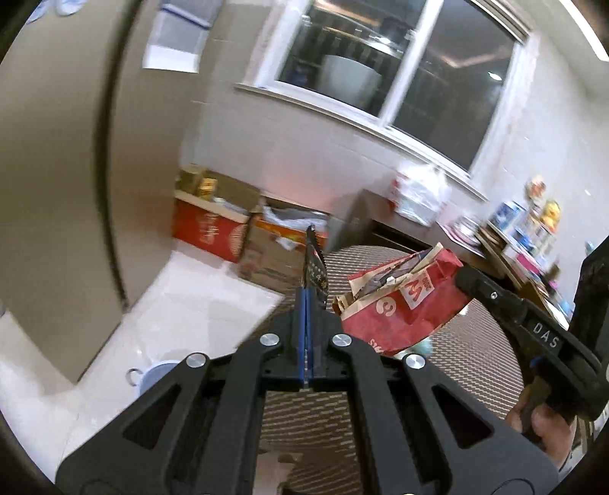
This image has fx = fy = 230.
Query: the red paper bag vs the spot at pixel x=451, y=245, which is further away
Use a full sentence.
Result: Of the red paper bag and the spot at pixel x=451, y=245, the more remote from the camera is the spot at pixel x=451, y=245.
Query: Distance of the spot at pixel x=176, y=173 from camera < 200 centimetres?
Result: yep
